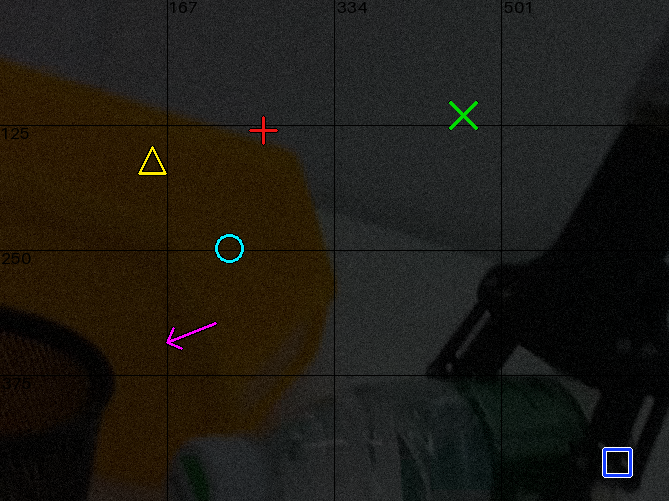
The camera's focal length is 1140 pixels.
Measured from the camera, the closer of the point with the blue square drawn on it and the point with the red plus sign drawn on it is the point with the blue square drawn on it.
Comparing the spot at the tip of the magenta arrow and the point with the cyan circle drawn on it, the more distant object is the point with the cyan circle drawn on it.
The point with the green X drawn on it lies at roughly 842 millimetres from the camera.
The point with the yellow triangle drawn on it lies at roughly 560 millimetres from the camera.
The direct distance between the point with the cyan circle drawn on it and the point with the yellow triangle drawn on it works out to 56 millimetres.
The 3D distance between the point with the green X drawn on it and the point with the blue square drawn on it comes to 499 millimetres.
